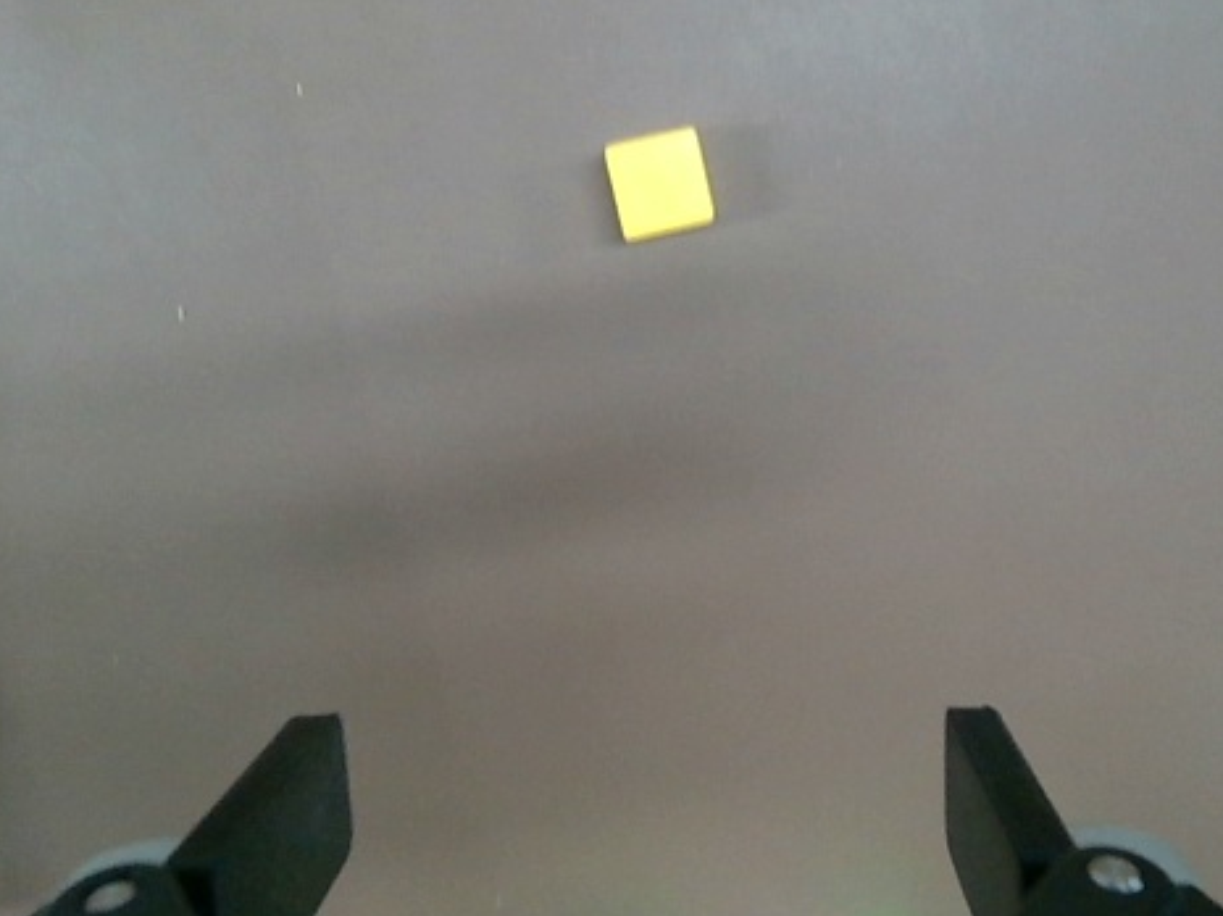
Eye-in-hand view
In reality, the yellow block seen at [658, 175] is 2 in wide.
